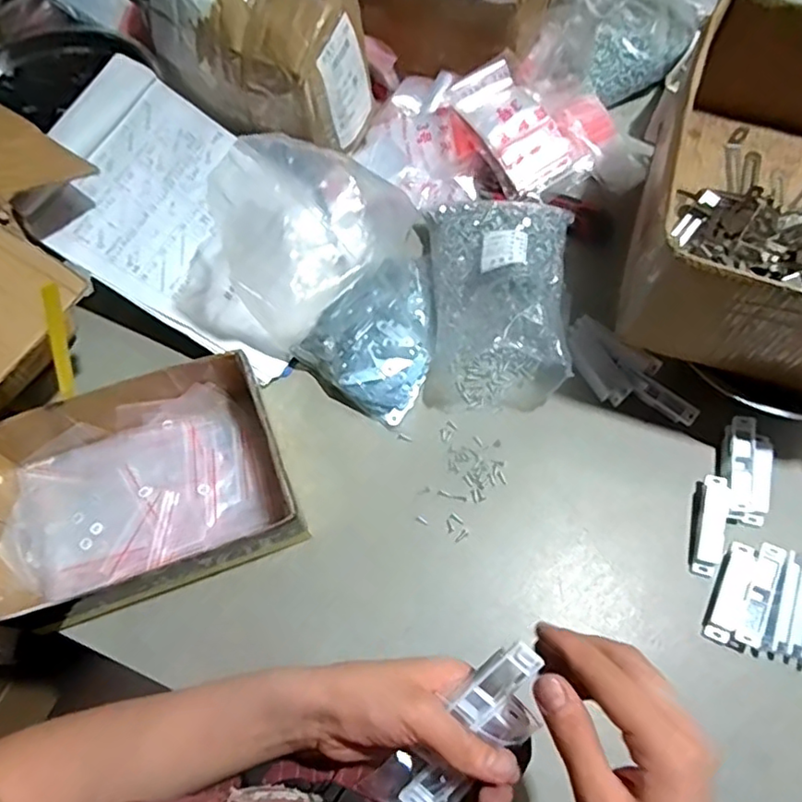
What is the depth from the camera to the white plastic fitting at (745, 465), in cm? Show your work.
Opposite edges: (749, 417), (742, 524)
Actual size across the line of sight ≈ 10.3 cm
Size in pixels = sqrt((749 - 742)^2 + (524 - 417)^2) = 107 px
Focal length ≈ 600 px
Distance = focal length * actual size / size in pixels = 600 * 10.3 / 107 = 57.8 cm
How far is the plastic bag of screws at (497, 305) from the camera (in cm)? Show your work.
Opposite edges: (497, 200), (497, 408)
Actual size across the line of sight ≈ 20.9 cm
Size in pixels = 408 - 200 = 208 px
Distance = focal length * actual size / size in pixels = 600 * 20.9 / 208 = 60.3 cm
